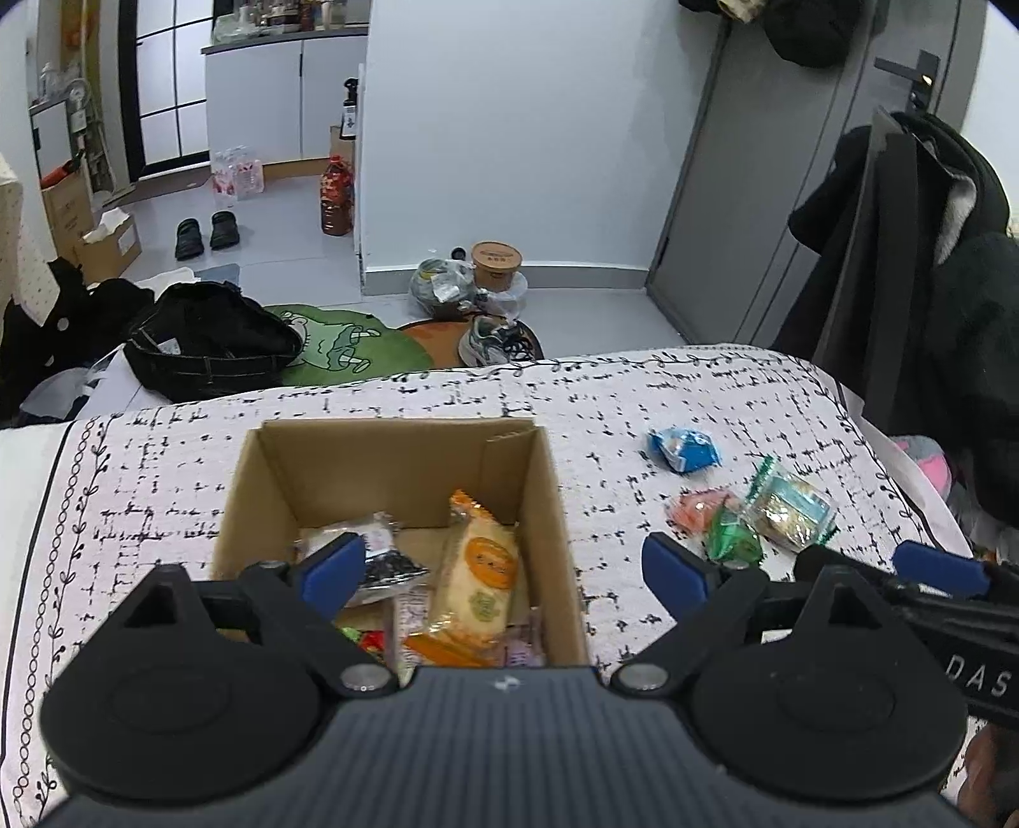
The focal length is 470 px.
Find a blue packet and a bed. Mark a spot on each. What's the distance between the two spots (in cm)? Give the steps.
Blue packet: pixel (683, 448), depth ≈ 34.8 cm
Bed: pixel (605, 395), depth ≈ 41.2 cm
Difference in the image plane ≈ 6.6 cm
Depth difference = 41.2 - 34.8 = 6.4 cm
Distance = √(difference in the image plane² + depth difference²) = √(6.6² + 6.4²) = 9.2 cm
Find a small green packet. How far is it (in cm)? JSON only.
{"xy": [733, 540], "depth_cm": 27.6}
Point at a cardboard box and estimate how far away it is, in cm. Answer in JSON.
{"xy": [395, 446], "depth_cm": 25.0}
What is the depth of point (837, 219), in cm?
53.0
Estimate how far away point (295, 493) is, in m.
0.267
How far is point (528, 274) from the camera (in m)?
1.426
